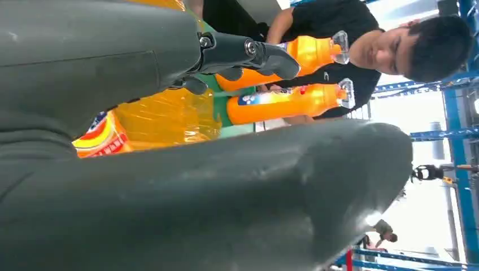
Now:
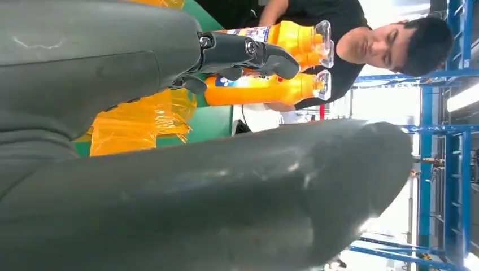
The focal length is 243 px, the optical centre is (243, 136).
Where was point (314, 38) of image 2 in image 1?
[333, 48]
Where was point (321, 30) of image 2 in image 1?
[339, 41]
